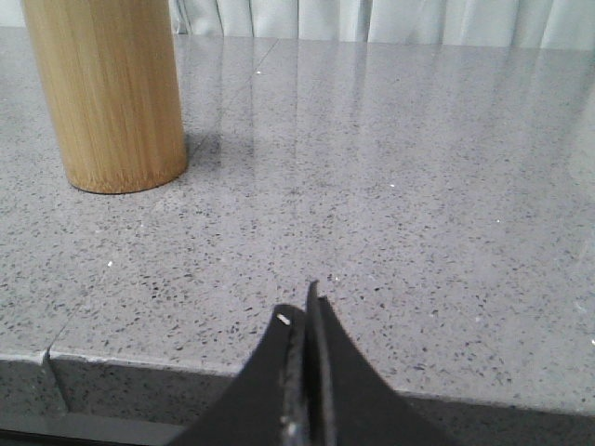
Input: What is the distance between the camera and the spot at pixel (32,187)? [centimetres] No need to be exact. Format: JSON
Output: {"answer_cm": 30}
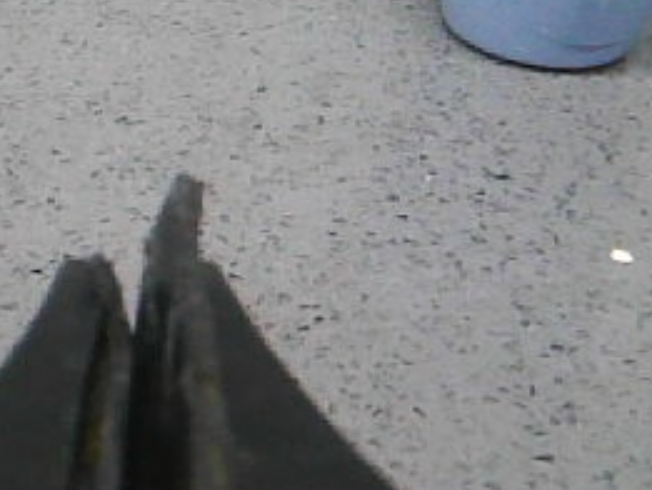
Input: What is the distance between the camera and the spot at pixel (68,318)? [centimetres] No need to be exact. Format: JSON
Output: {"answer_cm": 11}
